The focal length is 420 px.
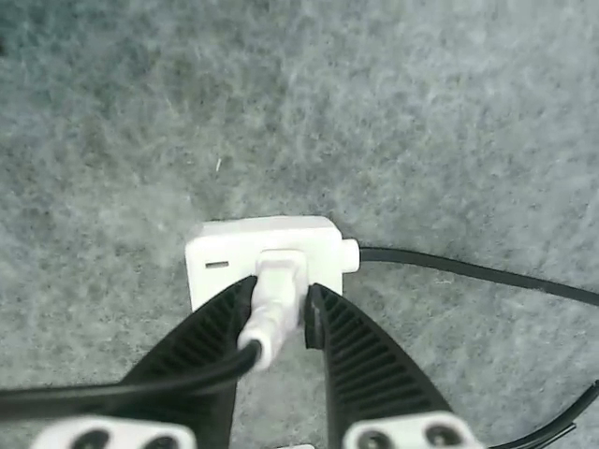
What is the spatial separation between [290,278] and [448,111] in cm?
7.5

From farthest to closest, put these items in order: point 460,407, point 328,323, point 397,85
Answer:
point 460,407, point 397,85, point 328,323

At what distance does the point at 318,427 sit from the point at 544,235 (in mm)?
119

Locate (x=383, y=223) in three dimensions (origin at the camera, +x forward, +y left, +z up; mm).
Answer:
(149, -26, 1)

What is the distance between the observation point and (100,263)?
0.462ft

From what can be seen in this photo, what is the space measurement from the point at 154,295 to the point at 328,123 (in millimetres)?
84

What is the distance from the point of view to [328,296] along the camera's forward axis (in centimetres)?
11.9

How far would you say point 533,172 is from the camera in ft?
0.49

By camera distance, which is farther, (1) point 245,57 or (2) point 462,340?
(2) point 462,340

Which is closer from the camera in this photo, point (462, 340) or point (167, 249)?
point (167, 249)

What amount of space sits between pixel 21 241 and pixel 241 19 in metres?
0.10

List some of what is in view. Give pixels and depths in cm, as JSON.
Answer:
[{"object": "white two-prong plug", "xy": [277, 303], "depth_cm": 10.8}, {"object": "white outlet socket", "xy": [261, 250], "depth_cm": 12.7}]

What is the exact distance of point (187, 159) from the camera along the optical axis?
132 mm

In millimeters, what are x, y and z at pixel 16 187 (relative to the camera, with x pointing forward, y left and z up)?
(128, 89, 12)

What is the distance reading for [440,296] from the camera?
163 mm

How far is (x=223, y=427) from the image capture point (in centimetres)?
8.5

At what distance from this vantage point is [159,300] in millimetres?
149

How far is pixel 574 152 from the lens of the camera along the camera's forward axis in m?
0.15
